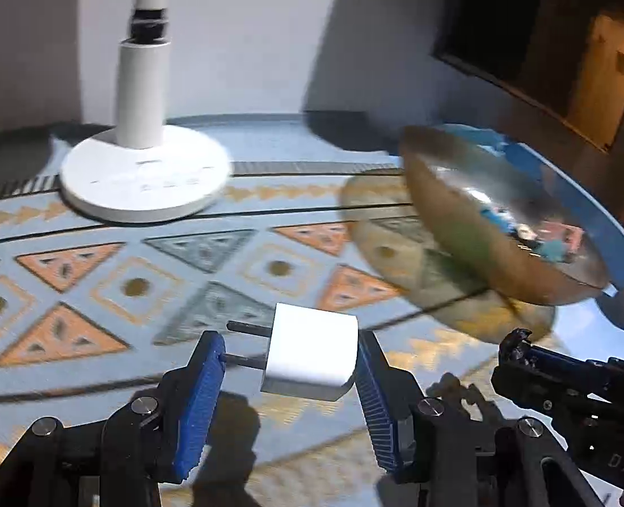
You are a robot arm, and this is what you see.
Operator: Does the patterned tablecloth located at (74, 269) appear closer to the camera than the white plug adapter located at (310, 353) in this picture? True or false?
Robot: false
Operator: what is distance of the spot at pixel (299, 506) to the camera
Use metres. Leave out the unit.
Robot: 0.128
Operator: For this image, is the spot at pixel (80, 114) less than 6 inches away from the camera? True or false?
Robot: false
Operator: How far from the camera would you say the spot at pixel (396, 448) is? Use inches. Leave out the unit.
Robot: 2.7
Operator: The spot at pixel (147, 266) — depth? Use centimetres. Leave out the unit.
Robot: 21.0
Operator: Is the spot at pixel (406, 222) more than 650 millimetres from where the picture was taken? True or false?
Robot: false
